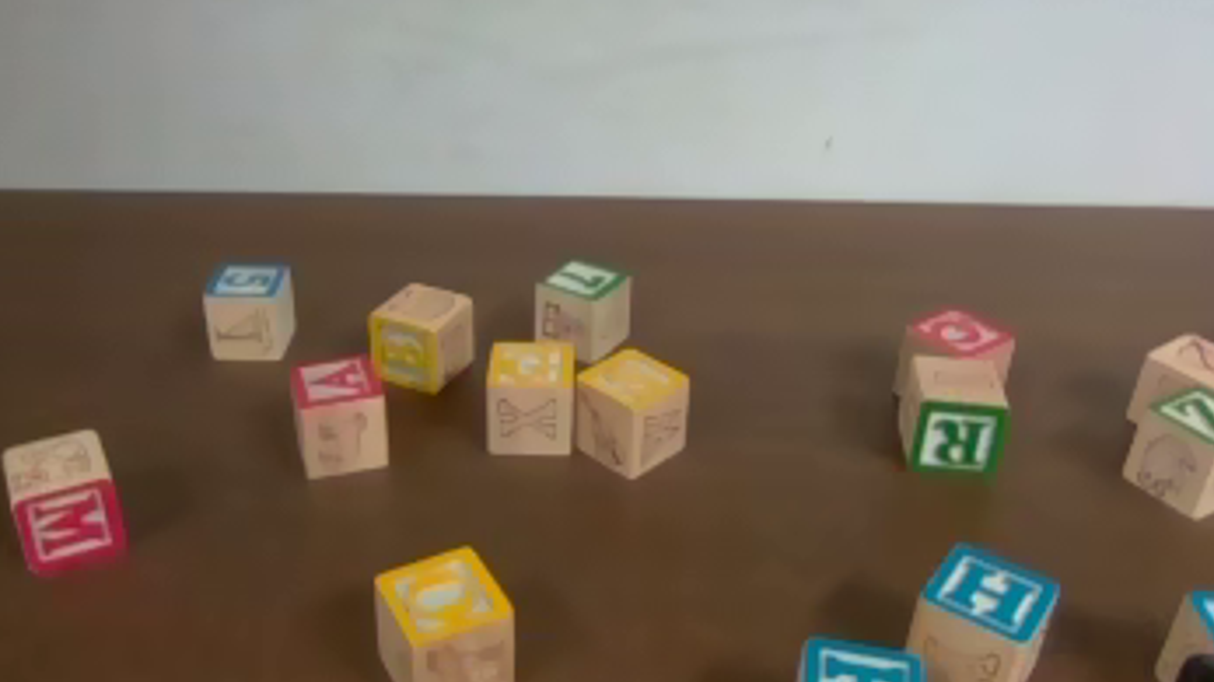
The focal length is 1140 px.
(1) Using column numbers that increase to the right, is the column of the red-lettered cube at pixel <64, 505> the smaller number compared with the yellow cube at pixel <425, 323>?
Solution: yes
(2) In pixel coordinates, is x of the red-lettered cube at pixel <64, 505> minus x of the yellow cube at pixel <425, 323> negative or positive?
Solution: negative
